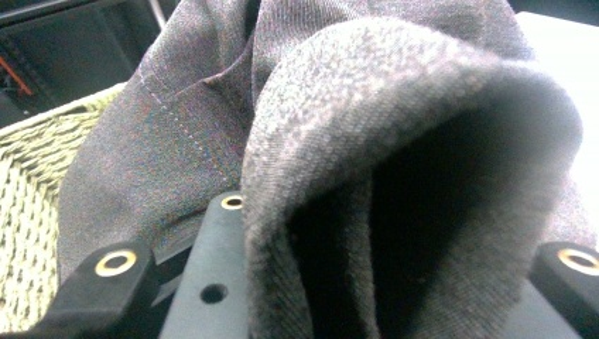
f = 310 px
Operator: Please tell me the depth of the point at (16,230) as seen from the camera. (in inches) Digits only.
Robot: 8.6
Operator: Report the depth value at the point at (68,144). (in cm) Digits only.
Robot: 27.7
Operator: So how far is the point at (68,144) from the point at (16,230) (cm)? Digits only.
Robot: 8.9
